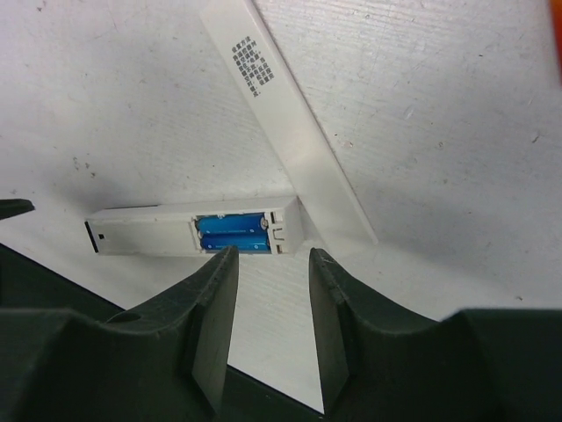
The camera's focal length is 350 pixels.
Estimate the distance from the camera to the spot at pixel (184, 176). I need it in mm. It's about 221 mm away.
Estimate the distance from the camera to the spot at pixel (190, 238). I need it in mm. It's about 210 mm away.
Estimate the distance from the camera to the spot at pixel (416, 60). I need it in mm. It's about 153 mm away.
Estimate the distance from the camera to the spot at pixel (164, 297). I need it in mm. It's about 87 mm away.
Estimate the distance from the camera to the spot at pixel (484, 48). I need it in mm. It's about 142 mm away.
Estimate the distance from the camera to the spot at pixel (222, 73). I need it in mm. It's about 188 mm away.
